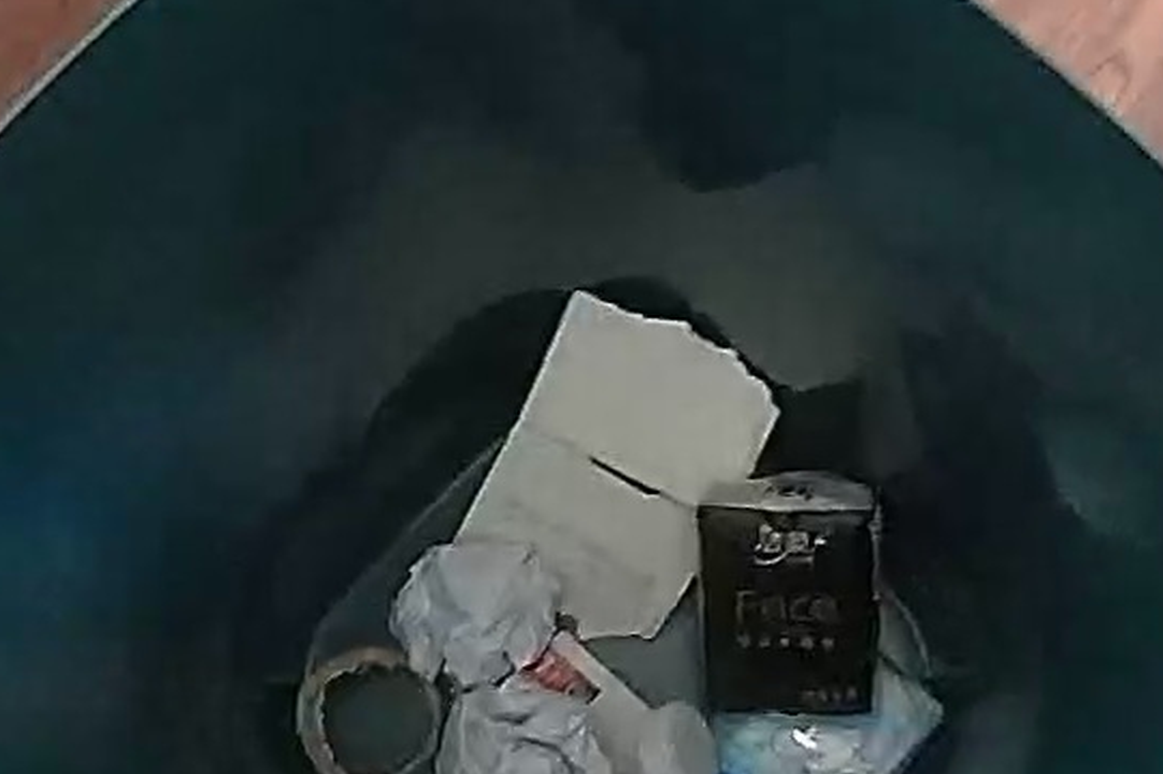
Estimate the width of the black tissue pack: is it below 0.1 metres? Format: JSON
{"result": true}

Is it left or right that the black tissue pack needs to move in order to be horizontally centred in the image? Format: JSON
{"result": "left"}

